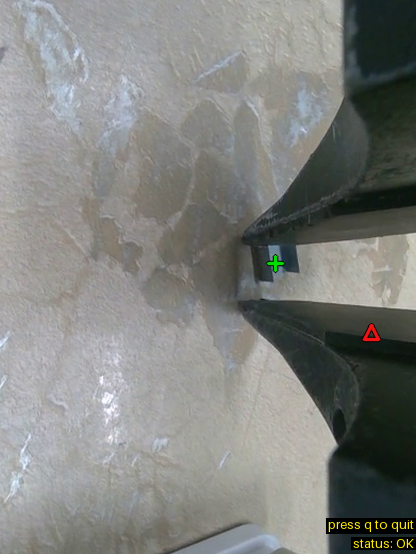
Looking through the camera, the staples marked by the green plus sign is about 6.0 inches away.
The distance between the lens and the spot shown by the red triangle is 2.9 inches.
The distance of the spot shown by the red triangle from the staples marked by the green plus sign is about 3.1 inches.
